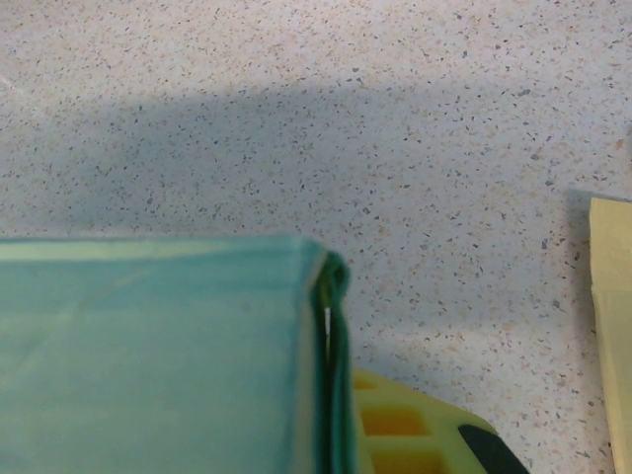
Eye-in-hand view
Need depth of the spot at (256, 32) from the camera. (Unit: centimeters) It's 30 cm away.
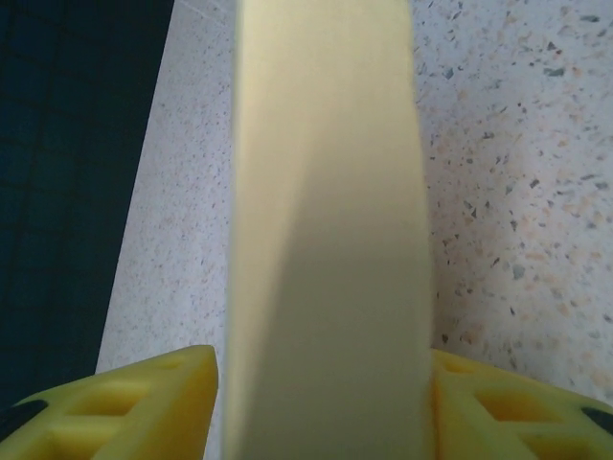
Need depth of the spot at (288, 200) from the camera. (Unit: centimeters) It's 8 cm away.
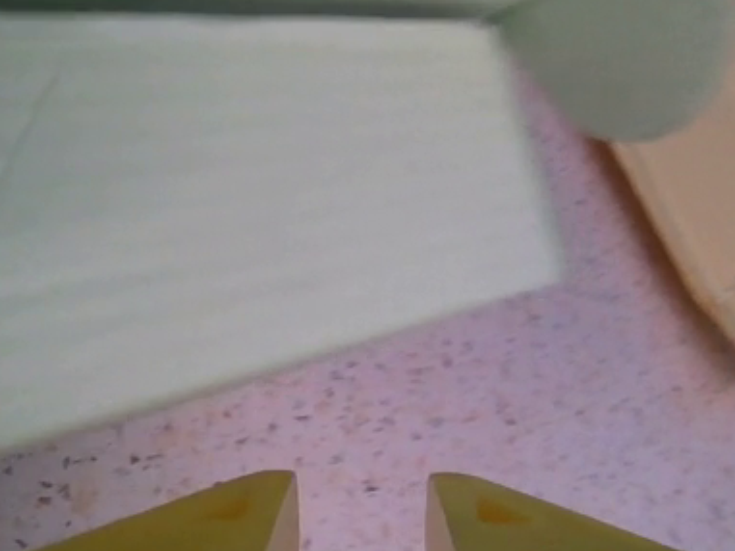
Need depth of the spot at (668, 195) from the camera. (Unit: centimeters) It's 31 cm away.
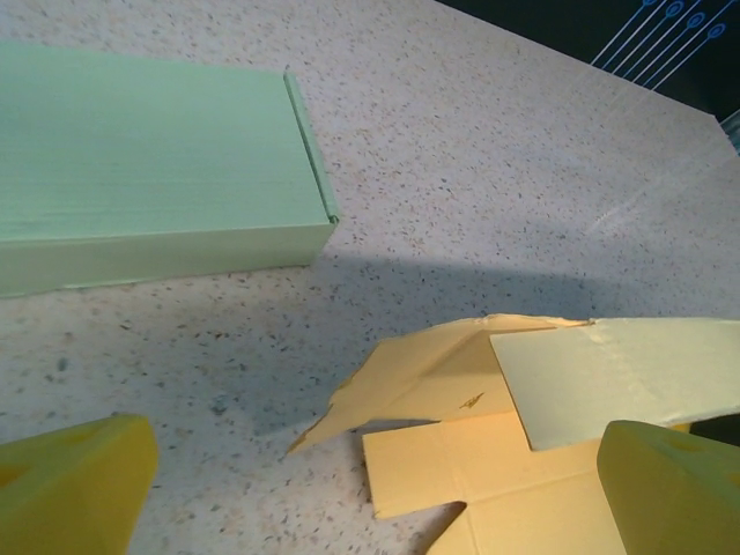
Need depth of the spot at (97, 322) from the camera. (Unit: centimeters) It's 19 cm away.
